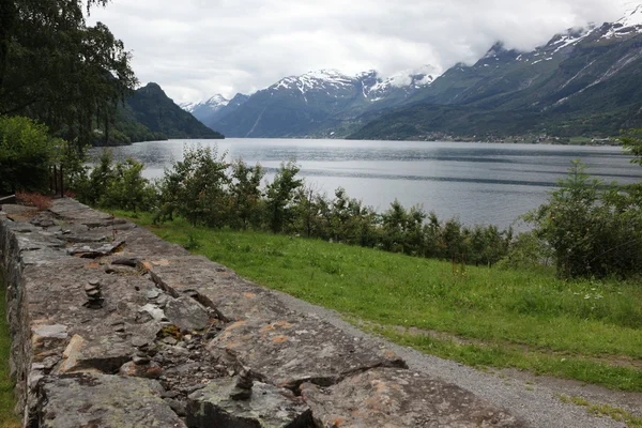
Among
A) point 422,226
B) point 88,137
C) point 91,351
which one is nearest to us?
point 91,351

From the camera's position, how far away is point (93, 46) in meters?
24.6

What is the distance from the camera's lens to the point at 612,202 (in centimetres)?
1770

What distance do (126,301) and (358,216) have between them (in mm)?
27826

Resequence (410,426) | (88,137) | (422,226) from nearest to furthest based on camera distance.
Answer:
(410,426) → (88,137) → (422,226)

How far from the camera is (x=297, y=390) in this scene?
381 centimetres

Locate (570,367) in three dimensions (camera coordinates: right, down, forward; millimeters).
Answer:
(4100, 2520, 7988)

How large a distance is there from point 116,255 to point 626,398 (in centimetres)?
815

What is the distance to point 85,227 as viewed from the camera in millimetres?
10258

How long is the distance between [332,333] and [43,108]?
84.1ft

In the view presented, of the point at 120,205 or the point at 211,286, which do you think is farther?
the point at 120,205

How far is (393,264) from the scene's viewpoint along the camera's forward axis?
18297mm

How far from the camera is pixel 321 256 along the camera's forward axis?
17672 millimetres

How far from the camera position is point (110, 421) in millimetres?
3064

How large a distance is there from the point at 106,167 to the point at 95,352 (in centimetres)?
2601

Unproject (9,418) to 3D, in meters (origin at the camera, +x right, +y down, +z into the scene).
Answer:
(-3.10, 2.04, 4.84)

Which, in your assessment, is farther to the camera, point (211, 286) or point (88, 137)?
point (88, 137)

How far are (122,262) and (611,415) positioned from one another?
7305 millimetres

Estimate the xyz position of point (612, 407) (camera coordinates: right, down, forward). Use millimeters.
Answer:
(4041, 2677, 6746)

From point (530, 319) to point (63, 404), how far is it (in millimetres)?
10157

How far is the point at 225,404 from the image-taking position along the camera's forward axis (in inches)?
133

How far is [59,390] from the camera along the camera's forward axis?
3.37 meters

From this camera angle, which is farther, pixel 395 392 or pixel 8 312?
pixel 8 312
